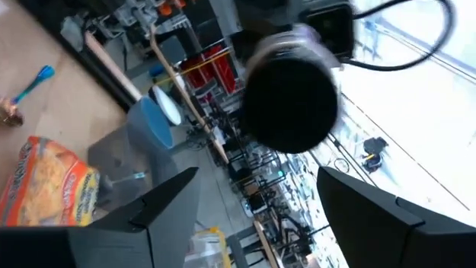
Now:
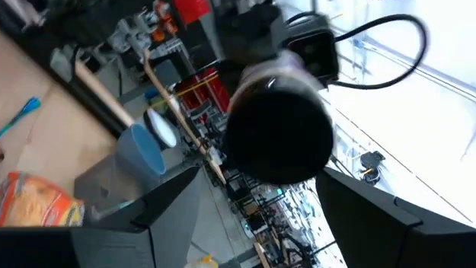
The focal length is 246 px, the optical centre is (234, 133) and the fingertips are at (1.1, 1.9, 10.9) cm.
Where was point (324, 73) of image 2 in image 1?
[338, 51]
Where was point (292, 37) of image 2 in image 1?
[310, 11]
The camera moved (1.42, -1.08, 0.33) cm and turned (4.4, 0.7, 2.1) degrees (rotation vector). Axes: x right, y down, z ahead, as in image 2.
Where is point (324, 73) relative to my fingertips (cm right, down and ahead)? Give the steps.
Match in image 1: (338, 51)
Lens distortion: small
With the camera's turn undone = (338, 51) rotated by (-4.4, -0.7, -2.1) degrees = (330, 68)
Shift in x = 330 - 324 = 6 px, too small to triangulate
Estimated depth ≈ 25.1 cm
Right of the camera = (x - centre x) · depth / focal length = (324 - 234) · 25.1 / 246 = 9.2 cm
Down from the camera = (y - centre y) · depth / focal length = (73 - 133) · 25.1 / 246 = -6.1 cm
Offset = (right, down, depth) - fingertips = (9.2, -6.1, 25.1) - (1.1, 1.9, 10.9) = (8.1, -8.0, 14.2) cm
If I closed now, would that point be between the fingertips? no
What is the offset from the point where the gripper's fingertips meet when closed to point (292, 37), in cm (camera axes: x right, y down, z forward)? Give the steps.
Match in image 1: (310, 11)
Lens distortion: small
With the camera's turn undone = (310, 11) rotated by (-4.4, -0.7, -2.1) degrees = (300, 32)
Shift in x = 300 - 292 = 8 px, too small to triangulate
Estimated depth ≈ 24.1 cm
Right of the camera = (x - centre x) · depth / focal length = (292 - 234) · 24.1 / 246 = 5.7 cm
Down from the camera = (y - centre y) · depth / focal length = (37 - 133) · 24.1 / 246 = -9.4 cm
Offset = (right, down, depth) - fingertips = (5.7, -9.4, 24.1) - (1.1, 1.9, 10.9) = (4.6, -11.3, 13.2) cm
If I closed now, would that point be between the fingertips? no
